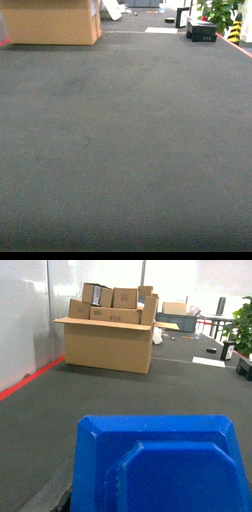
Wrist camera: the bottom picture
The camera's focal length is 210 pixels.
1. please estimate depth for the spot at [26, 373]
99.1 centimeters
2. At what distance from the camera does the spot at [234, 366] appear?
143.8 centimeters
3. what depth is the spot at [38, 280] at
99.8 centimeters
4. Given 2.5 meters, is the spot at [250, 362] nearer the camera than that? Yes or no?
Yes
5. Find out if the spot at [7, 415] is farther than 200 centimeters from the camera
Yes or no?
No
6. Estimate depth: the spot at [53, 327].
120.9 centimeters
